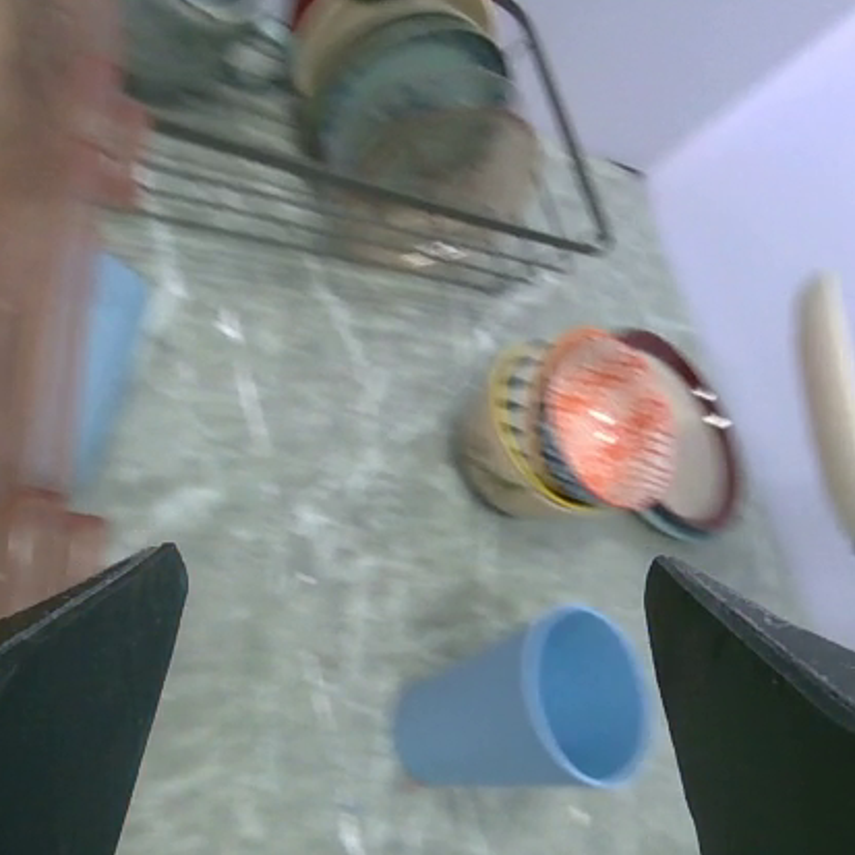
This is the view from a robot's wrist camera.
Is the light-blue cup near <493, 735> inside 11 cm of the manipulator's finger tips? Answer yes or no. no
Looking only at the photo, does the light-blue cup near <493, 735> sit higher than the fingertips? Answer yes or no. no
